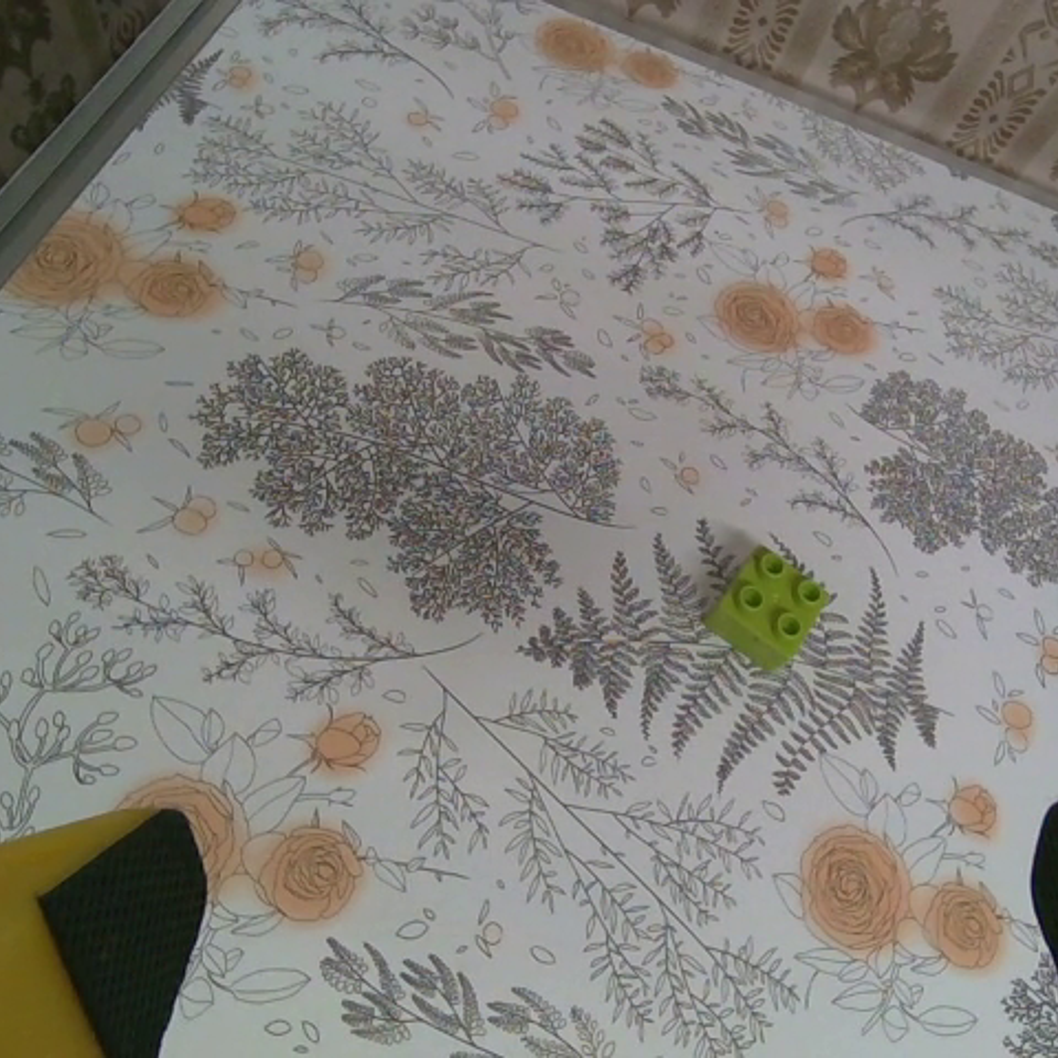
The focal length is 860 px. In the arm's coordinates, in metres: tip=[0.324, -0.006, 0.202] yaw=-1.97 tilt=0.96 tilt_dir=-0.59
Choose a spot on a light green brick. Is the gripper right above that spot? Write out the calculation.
Light green brick: at (770, 607)
Where the gripper would land: (458, 930)
Error right in the picture ≈ 0.101 m
Error up in the picture ≈ 0.102 m
Picture right, in the arm's axes = (cos(yaw), sin(yaw)) = (cos(-1.97), sin(-1.97)) = (-0.389, -0.921)
Picture up, in the arm's axes = (-sin(yaw), cos(yaw)) = (0.921, -0.389)
Move = error right × picture right + error up × picture up = 0.101 × (-0.389, -0.921) + 0.102 × (0.921, -0.389) = (0.055, -0.133) m
Target = tip + move = (0.324, -0.006) + (0.055, -0.133) = (0.379, -0.139) m
Length of the move = √(0.055² + (-0.133)²) = 0.144 m
Lined up (within 0.02 m)? 0.144 ≥ 0.02, so no
